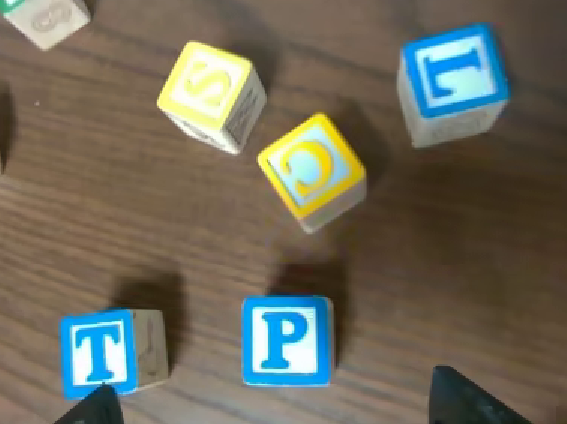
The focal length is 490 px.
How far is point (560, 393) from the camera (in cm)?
17.3
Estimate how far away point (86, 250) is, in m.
0.22
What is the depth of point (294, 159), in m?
0.18
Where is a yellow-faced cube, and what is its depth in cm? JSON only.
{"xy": [311, 162], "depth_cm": 17.5}
